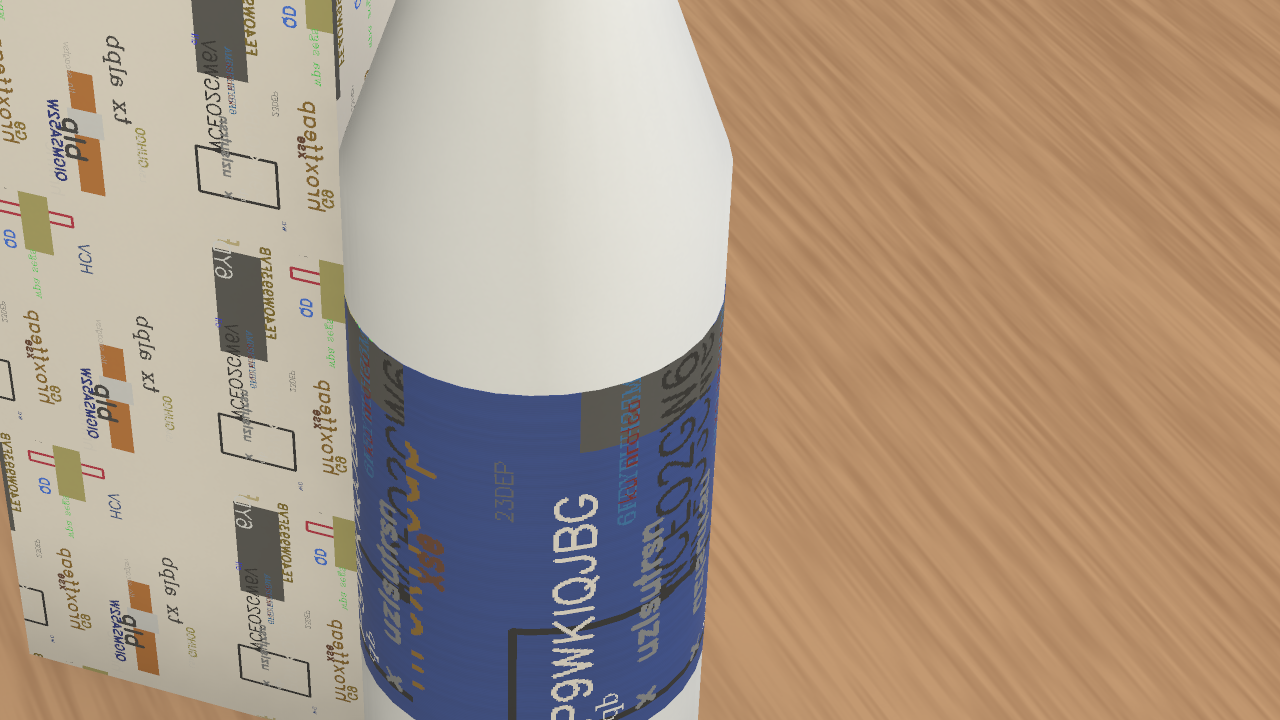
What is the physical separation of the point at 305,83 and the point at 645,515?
85 mm

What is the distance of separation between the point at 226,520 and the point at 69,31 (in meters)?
0.098

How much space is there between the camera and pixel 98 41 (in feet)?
1.343

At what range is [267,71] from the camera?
15.82 inches

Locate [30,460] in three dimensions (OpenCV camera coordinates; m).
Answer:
(-0.110, 0.018, 0.471)

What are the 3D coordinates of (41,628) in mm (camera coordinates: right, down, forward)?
(-114, 51, 498)

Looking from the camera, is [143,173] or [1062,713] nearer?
[143,173]

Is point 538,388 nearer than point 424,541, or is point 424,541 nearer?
point 538,388

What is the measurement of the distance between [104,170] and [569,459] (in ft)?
0.308

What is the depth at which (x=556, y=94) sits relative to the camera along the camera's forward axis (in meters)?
0.366

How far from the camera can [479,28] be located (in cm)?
36.4

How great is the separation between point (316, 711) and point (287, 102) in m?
0.133

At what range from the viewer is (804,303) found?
604 millimetres

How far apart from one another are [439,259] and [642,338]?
0.033 m

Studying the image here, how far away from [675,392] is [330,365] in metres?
0.066

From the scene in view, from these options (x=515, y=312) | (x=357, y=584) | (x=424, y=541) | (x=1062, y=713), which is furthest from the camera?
(x=1062, y=713)

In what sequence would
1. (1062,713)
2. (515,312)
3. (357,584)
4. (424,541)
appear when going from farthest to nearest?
(1062,713) → (357,584) → (424,541) → (515,312)

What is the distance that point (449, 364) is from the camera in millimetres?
387

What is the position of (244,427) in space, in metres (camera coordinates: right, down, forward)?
(-0.068, 0.012, 0.448)

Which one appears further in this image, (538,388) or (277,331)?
(277,331)

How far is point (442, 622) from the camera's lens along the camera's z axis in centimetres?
42.0

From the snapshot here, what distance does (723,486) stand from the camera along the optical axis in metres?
0.551

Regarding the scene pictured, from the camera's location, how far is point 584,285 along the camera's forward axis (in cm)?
37.7
